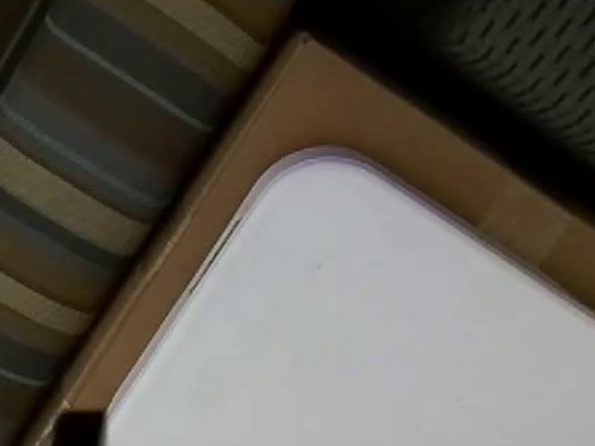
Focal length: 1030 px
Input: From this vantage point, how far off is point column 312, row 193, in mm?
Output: 611 millimeters
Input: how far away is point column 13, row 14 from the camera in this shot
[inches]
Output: 32 inches
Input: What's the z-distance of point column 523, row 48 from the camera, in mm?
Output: 656 millimeters
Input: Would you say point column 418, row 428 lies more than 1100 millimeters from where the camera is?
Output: No
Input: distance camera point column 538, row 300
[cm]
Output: 63 centimeters
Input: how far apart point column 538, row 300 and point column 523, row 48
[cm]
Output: 15 centimeters
